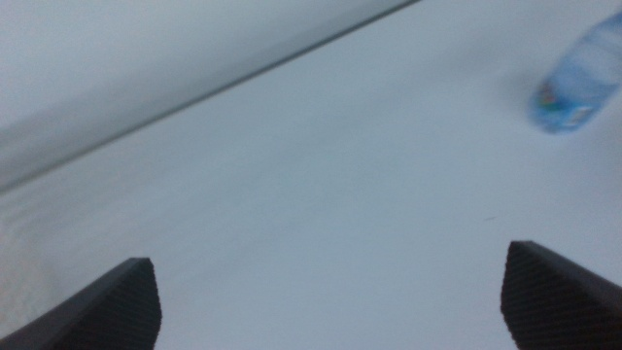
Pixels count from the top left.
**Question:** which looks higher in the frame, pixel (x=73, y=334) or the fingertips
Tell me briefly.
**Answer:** The fingertips are higher in the frame.

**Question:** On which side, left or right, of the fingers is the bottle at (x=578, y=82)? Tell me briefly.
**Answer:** Hmm, right.

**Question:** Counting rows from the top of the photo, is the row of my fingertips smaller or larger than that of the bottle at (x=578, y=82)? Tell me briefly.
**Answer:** The row number is larger for the fingertips.

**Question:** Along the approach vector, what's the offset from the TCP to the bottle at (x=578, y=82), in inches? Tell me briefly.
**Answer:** Close to 13.2 inches.

